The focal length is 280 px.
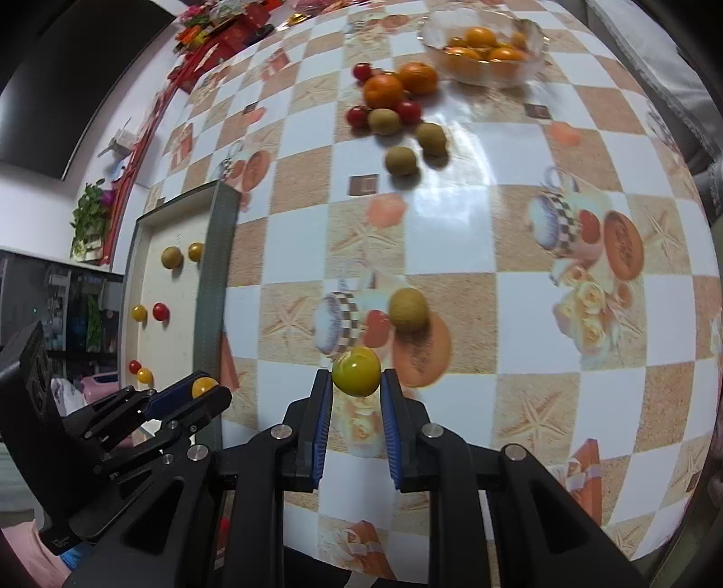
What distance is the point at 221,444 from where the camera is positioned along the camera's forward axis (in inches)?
9.37

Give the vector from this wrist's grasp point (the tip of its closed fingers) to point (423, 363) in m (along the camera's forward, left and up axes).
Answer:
(0.047, -0.044, 0.001)

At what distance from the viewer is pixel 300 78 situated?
0.853ft

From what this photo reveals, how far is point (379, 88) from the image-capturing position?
0.18 metres

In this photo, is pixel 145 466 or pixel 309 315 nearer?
pixel 145 466

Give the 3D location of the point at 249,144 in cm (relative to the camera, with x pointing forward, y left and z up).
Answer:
(27.1, 12.5, 19.5)

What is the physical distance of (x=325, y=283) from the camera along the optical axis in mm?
210

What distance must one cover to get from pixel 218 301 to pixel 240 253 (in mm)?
51

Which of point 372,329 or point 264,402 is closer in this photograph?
point 372,329

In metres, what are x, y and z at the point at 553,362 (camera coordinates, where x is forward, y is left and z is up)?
(0.143, -0.127, -0.034)

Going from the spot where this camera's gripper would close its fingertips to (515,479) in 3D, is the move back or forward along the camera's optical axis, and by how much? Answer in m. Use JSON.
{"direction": "back", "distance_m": 0.078}

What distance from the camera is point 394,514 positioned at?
0.17 meters

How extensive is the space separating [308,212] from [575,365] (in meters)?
0.23

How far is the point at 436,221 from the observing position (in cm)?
18.3

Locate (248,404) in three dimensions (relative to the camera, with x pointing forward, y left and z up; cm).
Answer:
(22.8, 9.7, -8.6)

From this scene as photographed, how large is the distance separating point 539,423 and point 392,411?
0.13 metres

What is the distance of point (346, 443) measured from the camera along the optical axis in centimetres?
19.0

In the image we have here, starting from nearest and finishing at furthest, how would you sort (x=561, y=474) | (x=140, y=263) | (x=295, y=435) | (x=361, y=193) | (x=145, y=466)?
(x=295, y=435) → (x=145, y=466) → (x=561, y=474) → (x=361, y=193) → (x=140, y=263)

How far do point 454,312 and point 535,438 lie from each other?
4.11 inches

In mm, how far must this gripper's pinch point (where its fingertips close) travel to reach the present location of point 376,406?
65

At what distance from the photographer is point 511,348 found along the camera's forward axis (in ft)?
0.51

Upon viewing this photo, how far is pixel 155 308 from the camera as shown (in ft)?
0.88

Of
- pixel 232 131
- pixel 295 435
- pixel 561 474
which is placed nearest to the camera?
pixel 295 435

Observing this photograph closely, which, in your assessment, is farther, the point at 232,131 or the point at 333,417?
the point at 232,131

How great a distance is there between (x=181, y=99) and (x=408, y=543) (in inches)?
93.24

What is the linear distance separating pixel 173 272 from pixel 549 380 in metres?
0.39

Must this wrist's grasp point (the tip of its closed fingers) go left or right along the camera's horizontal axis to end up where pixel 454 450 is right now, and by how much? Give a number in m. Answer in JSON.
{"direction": "right", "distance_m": 0.026}
